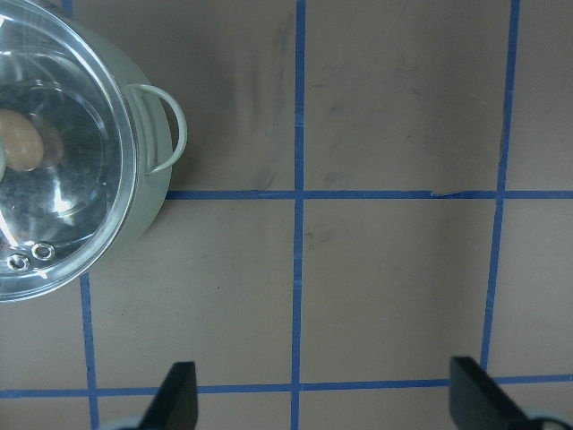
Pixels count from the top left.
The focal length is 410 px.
### fingers -> the tan egg at (19, 133): lateral, vertical, depth?
Left: 250 mm, up: 111 mm, forward: 215 mm.

